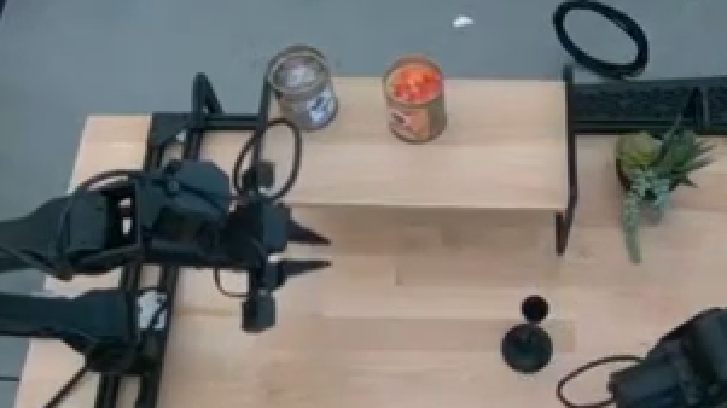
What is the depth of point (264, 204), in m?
0.765
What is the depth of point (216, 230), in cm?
78.4
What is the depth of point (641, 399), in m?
0.770
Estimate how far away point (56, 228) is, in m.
0.713
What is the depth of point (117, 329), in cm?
90.8
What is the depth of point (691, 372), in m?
0.753
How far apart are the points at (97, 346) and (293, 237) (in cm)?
27.2
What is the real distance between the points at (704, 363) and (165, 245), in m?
0.529
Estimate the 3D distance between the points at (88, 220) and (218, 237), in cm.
12.2
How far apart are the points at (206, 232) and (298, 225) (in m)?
0.109
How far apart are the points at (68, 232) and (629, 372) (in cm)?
55.9
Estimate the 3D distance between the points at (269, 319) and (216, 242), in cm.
9.5
